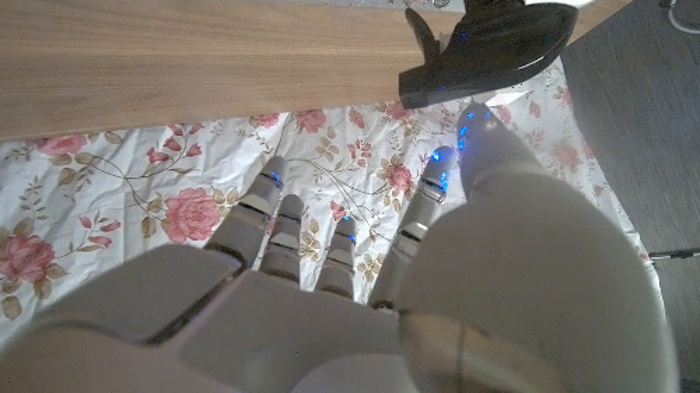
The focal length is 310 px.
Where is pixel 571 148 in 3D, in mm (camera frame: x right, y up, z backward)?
(640, 125, -864)

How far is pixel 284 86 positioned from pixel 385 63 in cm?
17.8

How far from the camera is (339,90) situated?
1.984 feet

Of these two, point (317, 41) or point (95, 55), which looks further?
point (317, 41)

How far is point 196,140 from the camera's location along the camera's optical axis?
0.55 meters

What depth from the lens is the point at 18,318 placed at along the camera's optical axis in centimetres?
41.8

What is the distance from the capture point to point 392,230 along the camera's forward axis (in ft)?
2.06

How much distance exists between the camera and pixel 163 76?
1.387 feet

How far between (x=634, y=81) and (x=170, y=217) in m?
2.06

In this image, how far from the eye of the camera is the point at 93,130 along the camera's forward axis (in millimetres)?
486

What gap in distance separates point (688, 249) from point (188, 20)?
7.157 ft

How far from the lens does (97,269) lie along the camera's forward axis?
0.46 meters

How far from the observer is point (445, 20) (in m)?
0.50

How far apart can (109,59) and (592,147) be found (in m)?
2.13

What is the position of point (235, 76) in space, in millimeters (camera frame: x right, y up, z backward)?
(-159, 155, -468)

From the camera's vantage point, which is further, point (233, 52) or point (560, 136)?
point (560, 136)

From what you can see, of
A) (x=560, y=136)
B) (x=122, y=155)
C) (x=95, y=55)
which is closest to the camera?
(x=95, y=55)

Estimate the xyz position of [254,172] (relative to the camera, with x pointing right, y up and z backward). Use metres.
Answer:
(-0.168, 0.037, -0.576)

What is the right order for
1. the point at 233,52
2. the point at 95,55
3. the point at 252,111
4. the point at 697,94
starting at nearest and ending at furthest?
the point at 95,55 < the point at 233,52 < the point at 252,111 < the point at 697,94

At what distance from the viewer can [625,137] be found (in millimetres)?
1577

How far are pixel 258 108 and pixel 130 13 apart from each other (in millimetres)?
250

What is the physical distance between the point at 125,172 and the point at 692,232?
2.21 meters
